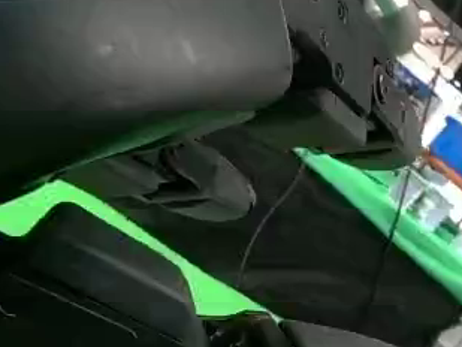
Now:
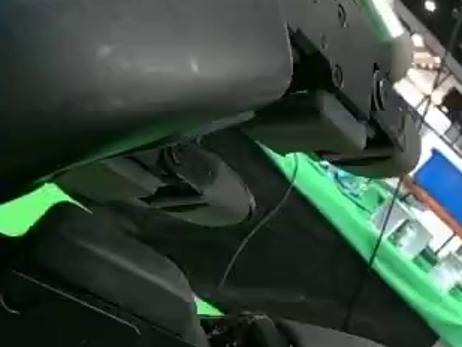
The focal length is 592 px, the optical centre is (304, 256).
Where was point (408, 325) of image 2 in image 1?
[433, 297]
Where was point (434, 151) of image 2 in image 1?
[448, 120]
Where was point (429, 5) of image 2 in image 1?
out of view
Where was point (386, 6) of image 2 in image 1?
out of view
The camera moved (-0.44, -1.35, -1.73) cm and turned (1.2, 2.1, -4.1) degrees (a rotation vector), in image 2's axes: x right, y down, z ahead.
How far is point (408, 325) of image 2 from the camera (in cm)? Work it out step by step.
Match in image 1: (433, 297)
Lens distortion: small
Without the rotation = (433, 297) rotated by (-1.2, -2.1, 4.1) degrees = (407, 317)
Disparity in y = 317 - 325 = -8 px, too small to triangulate
Depth by eye ≈ 101.4 cm
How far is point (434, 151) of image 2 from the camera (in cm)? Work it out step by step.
Match in image 1: (448, 120)
Lens distortion: small
Without the rotation = (448, 120) rotated by (-1.2, -2.1, 4.1) degrees = (433, 144)
Disparity in y = 144 - 151 = -7 px, too small to triangulate
Depth by eye ≈ 110.9 cm
